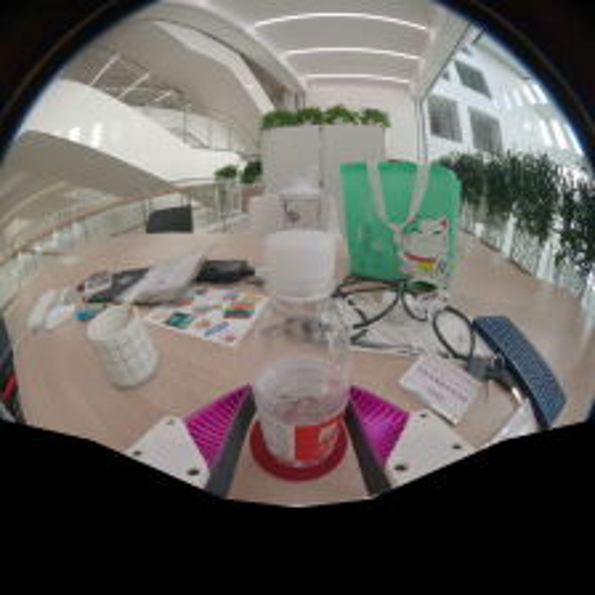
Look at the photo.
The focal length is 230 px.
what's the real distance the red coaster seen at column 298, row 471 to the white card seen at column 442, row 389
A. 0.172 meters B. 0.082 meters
A. 0.172 meters
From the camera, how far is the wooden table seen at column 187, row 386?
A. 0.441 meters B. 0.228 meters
B. 0.228 meters
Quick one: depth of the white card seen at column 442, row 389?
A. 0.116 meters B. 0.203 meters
B. 0.203 meters
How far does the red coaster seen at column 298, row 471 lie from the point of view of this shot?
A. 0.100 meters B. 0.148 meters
B. 0.148 meters
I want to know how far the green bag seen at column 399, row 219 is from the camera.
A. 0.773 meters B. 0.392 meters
B. 0.392 meters
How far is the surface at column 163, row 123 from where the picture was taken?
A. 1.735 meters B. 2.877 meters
B. 2.877 meters
